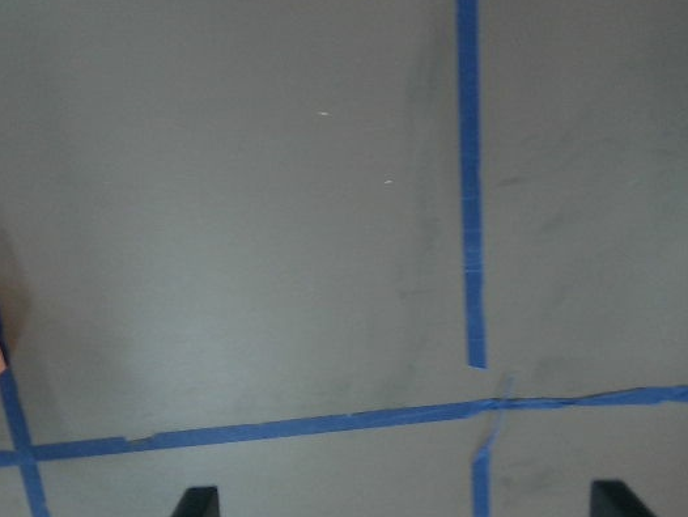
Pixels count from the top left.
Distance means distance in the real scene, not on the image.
Measured point to point, the point at [629, 403] and the point at [328, 337] are 0.167m apart.
The direct distance between the point at [676, 303] and the point at [496, 159] works out to 0.123m.
The range from the camera to the point at [676, 303] is 0.310m.
The distance from the camera to the point at [508, 363] comes out to 0.317m.
In this image, the depth of the point at [394, 292] is roughly 0.307m.
The Euclidean distance from the point at [394, 292] to the point at [599, 106] measures 0.132m.
